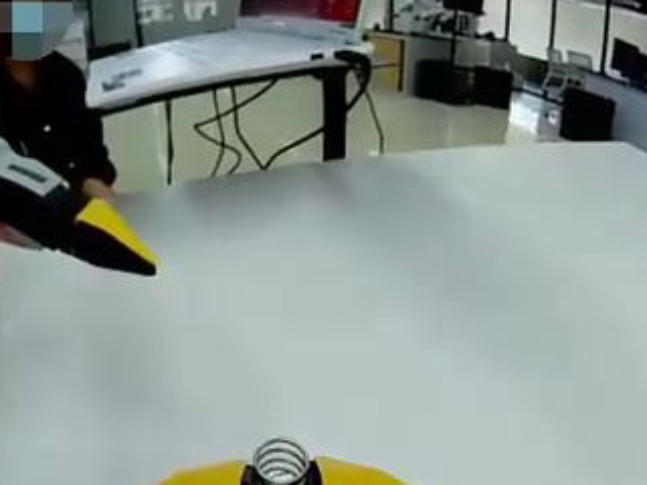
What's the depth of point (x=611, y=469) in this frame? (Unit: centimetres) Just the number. 16.8
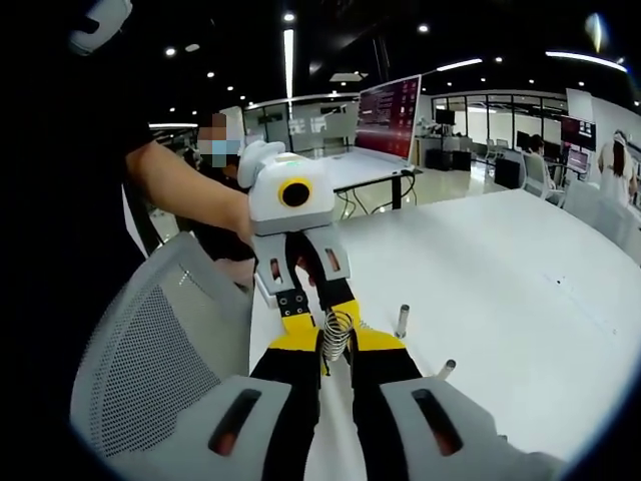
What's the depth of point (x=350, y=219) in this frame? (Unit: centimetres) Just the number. 60.9
